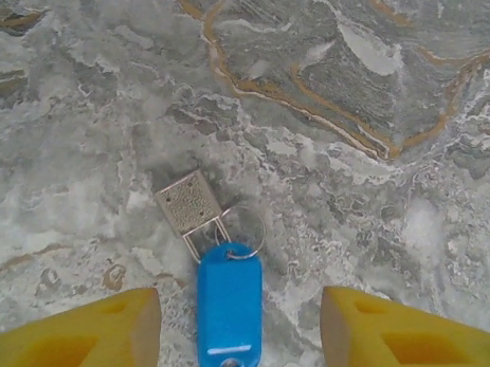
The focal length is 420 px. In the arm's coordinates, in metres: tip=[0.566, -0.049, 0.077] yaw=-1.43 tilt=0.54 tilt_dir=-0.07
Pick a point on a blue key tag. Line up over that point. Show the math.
Blue key tag: pixel (229, 312)
Where the gripper would land: (222, 270)
Gap right in the picture ≈ 0.003 m
Gap up in the picture ≈ -0.015 m
Picture right, in the arm's axes = (cos(yaw), sin(yaw)) = (cos(-1.43), sin(-1.43)) = (0.140, -0.990)
Picture up, in the arm's axes = (-sin(yaw), cos(yaw)) = (0.990, 0.140)
Move = gap right × picture right + gap up × picture up = 0.003 × (0.140, -0.990) + (-0.015) × (0.990, 0.140) = (-0.014, -0.005) m
New position = tip + move = (0.566, -0.049) + (-0.014, -0.005) = (0.552, -0.054) m
Distance to move = √((-0.014)² + (-0.005)²) = 0.015 m
Already lined up (within 0.02 m)? 0.015 < 0.02, so yes
